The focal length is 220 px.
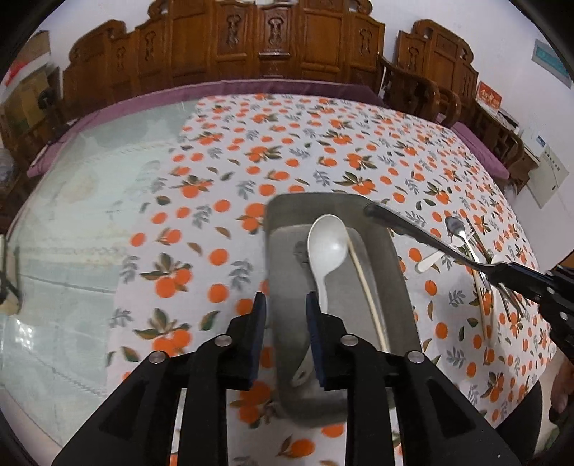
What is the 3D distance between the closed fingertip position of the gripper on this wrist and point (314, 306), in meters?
0.03

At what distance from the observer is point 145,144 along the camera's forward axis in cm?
35.9

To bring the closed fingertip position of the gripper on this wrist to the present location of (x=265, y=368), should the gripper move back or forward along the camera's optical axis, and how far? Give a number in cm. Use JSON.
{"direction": "forward", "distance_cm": 4.7}

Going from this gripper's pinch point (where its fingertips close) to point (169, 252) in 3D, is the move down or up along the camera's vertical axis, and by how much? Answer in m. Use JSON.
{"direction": "up", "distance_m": 0.025}

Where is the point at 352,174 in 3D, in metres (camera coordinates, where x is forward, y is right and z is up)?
(0.328, 0.105, 0.111)

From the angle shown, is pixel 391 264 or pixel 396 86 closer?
pixel 391 264

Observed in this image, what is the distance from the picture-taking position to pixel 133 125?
1.358 ft

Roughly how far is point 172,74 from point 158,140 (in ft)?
3.03

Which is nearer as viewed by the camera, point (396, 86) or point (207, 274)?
point (207, 274)

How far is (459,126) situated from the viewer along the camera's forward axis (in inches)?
34.81

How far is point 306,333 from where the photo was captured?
0.644 feet

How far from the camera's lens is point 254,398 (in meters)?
0.16

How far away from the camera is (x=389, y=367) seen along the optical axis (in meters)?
0.07

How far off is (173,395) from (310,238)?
19.2 centimetres

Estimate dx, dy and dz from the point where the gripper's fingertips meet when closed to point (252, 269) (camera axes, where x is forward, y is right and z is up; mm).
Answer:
(100, -35, 8)

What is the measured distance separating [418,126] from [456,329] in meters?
0.57

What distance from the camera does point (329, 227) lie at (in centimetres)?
23.4

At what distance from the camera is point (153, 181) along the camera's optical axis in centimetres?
29.7

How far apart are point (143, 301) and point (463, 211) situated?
20.46 inches

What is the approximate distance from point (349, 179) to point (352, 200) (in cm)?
11.0

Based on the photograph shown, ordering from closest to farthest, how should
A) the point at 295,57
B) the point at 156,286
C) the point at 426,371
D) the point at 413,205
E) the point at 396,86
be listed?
the point at 426,371
the point at 156,286
the point at 413,205
the point at 396,86
the point at 295,57

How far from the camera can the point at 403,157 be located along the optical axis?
0.38 m

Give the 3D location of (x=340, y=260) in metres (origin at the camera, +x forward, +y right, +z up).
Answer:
(0.233, 0.059, -0.018)

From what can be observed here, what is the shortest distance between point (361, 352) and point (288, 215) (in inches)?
7.36

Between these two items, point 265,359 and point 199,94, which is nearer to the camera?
point 265,359

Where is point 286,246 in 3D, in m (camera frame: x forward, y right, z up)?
(0.245, 0.000, -0.003)

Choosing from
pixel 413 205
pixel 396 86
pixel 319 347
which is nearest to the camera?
pixel 319 347
